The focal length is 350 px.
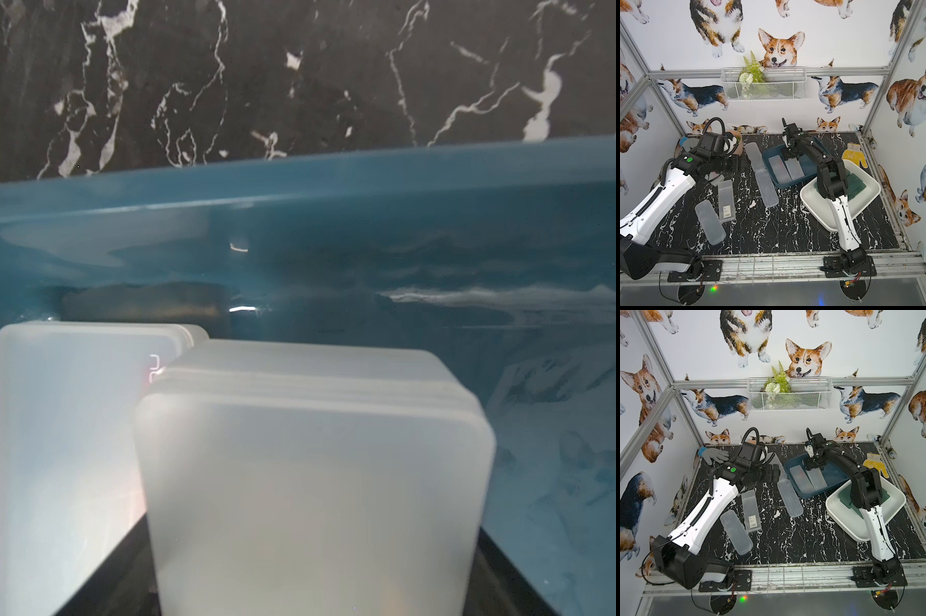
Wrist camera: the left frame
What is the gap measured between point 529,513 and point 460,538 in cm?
9.0

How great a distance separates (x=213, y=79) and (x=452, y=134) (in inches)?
3.74

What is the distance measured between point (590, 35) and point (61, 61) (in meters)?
0.204

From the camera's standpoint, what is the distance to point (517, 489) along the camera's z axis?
130mm

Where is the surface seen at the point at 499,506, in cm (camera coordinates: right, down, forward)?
(7.3, 7.0, 13.1)

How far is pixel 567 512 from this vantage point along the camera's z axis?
12.9 centimetres

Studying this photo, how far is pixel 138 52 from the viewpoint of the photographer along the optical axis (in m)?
0.138

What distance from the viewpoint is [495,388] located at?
126 mm

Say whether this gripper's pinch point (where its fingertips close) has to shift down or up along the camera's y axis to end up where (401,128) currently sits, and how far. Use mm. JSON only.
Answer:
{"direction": "up", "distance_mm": 116}

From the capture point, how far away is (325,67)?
0.134 metres

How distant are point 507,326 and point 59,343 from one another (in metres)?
0.151

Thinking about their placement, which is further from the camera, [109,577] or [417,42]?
[417,42]

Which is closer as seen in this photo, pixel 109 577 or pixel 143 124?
pixel 109 577

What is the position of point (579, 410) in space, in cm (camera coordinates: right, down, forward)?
(10.0, 3.5, 12.6)

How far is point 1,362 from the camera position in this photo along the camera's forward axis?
11.3 cm

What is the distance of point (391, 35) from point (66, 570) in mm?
210

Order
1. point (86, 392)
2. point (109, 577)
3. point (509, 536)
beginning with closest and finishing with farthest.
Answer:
point (109, 577) → point (86, 392) → point (509, 536)

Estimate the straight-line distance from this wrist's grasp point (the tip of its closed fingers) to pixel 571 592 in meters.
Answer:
0.118

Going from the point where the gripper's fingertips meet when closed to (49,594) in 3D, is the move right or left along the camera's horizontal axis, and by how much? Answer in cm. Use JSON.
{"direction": "left", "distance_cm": 8.6}

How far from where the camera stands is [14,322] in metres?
0.116

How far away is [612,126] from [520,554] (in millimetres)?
154

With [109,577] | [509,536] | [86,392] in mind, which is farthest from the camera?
[509,536]

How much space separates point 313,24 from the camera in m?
0.134

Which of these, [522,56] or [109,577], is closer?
[109,577]

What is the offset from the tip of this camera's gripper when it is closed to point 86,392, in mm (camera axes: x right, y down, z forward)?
(-72, -26, 16)

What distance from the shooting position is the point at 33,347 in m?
0.111

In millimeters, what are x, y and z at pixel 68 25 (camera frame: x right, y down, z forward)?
(-96, -105, 139)
